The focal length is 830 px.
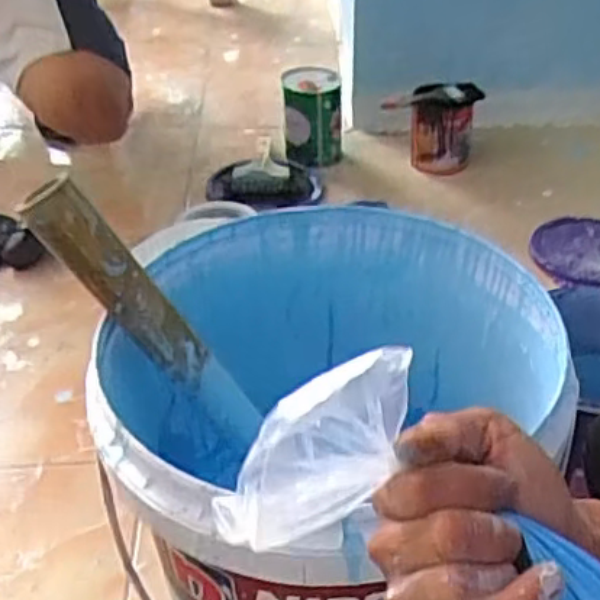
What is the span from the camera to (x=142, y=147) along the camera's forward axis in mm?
1572

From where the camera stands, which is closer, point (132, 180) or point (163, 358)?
point (163, 358)

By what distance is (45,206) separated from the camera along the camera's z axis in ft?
1.681

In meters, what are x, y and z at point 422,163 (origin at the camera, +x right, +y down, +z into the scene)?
(0.216, -0.236, 1.447)

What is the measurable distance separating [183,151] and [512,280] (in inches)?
42.09

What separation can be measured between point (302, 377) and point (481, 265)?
0.188m

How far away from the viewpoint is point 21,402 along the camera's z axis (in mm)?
1051

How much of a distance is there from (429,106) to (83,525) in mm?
876

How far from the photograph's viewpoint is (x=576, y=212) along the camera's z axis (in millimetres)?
1370

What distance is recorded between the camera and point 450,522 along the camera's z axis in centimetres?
29.1

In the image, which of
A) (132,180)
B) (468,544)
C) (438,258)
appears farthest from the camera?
(132,180)

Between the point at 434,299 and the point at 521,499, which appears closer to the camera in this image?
the point at 521,499

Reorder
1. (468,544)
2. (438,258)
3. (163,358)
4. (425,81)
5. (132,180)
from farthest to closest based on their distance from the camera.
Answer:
1. (132,180)
2. (425,81)
3. (438,258)
4. (163,358)
5. (468,544)

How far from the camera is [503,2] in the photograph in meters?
1.374

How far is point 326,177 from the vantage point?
149.0cm

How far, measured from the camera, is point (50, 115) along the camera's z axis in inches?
50.17

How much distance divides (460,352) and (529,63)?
37.52 inches

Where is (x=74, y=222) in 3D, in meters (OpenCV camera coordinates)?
(-0.126, -0.044, 0.518)

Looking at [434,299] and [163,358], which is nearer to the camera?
[163,358]

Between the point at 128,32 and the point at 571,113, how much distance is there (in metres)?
0.943

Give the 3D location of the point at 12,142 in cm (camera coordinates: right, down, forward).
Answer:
(-49.4, -27.3, 161.5)

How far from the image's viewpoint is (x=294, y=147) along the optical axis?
1.442 metres

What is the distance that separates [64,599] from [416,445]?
63.3 centimetres
